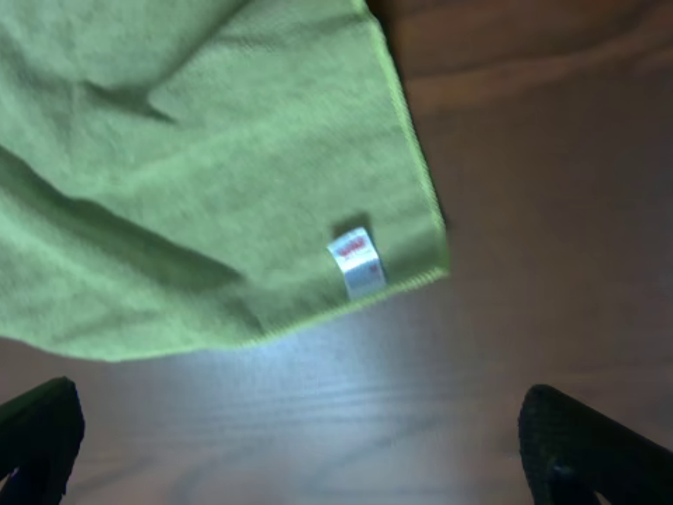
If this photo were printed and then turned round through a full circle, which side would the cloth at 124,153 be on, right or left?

Left

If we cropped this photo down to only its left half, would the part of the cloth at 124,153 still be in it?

Yes

